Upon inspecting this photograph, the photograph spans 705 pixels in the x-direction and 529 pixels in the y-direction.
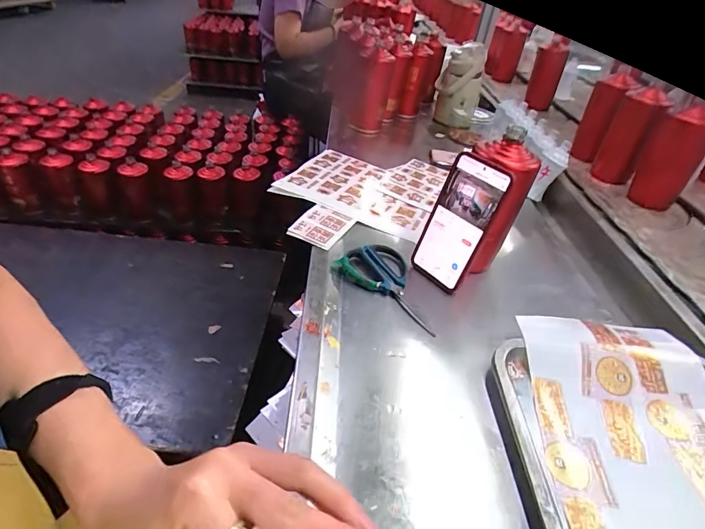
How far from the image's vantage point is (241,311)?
0.981 meters

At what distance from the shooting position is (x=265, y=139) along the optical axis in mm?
1417

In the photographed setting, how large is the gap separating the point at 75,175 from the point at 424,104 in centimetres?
111.1

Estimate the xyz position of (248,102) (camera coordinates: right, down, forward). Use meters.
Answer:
(-0.655, -1.023, 2.518)

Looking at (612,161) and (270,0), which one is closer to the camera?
(612,161)

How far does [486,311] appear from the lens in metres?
0.513

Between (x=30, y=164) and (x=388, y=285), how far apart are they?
1.253 m

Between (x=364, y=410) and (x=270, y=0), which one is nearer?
(x=364, y=410)

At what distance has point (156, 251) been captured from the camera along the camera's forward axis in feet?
3.682

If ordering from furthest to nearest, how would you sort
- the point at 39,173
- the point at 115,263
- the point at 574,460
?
the point at 39,173 → the point at 115,263 → the point at 574,460

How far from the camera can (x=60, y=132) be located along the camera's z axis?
4.233ft

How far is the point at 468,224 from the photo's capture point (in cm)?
49.8

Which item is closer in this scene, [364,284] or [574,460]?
[574,460]

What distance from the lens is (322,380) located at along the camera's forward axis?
39.3 centimetres

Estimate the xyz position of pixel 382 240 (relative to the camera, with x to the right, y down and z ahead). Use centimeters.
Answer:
(4.8, -3.8, 62.9)

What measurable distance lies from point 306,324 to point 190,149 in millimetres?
1012

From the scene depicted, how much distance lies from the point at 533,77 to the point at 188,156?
3.760 ft

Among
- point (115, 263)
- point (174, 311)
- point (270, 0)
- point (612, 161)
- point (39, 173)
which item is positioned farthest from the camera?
point (270, 0)

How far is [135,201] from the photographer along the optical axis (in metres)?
1.256

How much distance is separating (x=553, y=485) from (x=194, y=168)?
1.138m

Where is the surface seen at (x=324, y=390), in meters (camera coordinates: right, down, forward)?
(-0.027, 0.123, 0.386)

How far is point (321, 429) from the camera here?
0.358 metres

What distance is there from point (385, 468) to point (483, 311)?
25.0cm
